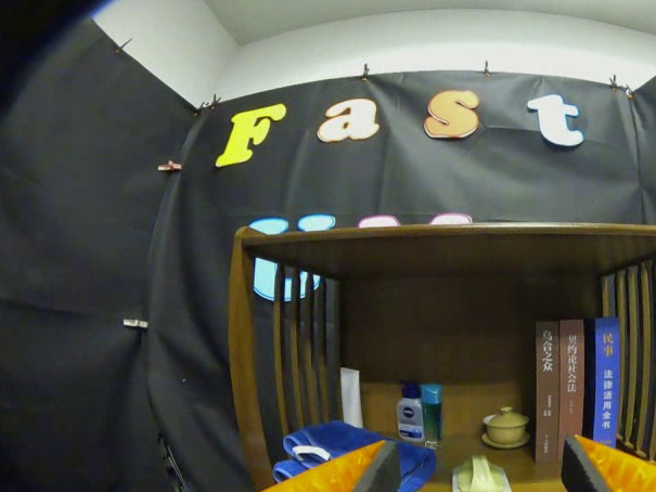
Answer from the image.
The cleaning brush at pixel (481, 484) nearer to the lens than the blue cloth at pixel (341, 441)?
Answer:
yep
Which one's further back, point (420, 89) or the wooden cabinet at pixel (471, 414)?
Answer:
point (420, 89)
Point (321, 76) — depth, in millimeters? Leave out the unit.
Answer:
1495
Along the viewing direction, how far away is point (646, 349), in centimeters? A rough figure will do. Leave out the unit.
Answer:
32
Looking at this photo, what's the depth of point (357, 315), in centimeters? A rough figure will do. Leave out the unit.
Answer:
72
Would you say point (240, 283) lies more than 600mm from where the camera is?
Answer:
nope
